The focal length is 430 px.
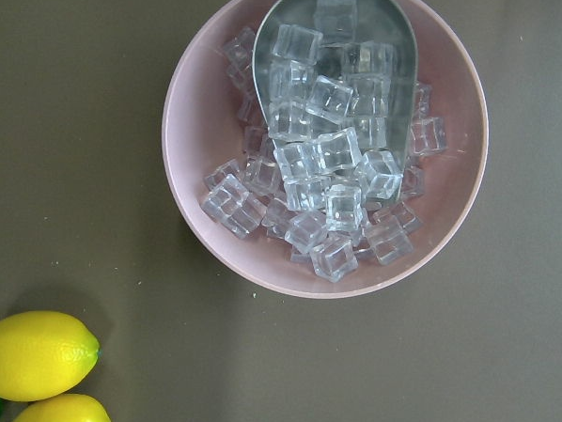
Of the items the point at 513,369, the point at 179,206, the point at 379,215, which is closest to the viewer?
the point at 179,206

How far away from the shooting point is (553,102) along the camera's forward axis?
349 mm

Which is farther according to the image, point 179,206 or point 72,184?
point 72,184

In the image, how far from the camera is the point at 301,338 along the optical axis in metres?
0.371

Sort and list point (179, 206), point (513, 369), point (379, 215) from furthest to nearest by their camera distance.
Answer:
point (513, 369) → point (379, 215) → point (179, 206)

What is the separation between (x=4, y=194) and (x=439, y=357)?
15.56 inches

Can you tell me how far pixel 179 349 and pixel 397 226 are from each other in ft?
0.706

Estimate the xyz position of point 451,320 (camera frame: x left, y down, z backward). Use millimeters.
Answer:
(-143, 92, -365)

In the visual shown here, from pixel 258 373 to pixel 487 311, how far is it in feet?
0.656

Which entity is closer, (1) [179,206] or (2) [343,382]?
(1) [179,206]

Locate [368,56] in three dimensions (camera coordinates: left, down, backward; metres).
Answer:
(-0.054, -0.095, -0.267)

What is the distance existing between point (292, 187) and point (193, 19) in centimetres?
18.0

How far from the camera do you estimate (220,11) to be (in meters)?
0.262

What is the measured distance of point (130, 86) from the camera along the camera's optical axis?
362mm

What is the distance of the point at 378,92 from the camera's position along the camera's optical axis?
271mm

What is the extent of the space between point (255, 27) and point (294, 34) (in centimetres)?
3.5

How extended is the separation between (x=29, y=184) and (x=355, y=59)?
28.9 centimetres

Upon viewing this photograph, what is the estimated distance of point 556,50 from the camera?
0.347 metres

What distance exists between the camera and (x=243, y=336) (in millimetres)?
373

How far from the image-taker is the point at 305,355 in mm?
372

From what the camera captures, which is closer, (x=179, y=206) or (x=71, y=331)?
(x=179, y=206)

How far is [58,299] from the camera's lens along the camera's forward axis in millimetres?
376

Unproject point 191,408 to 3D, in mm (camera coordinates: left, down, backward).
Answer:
(78, 171, -379)
